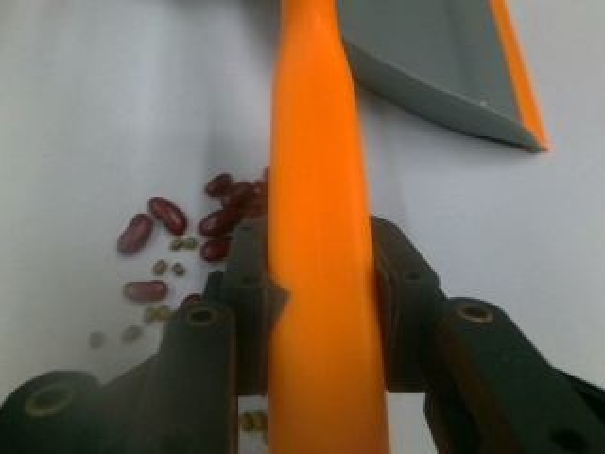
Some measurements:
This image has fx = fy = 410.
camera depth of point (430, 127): 8 in
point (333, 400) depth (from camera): 3 in
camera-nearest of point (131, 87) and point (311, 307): Point (311, 307)
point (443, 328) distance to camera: 3 in
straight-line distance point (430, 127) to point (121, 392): 7 in
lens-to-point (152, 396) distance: 2 in
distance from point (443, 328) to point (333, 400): 1 in
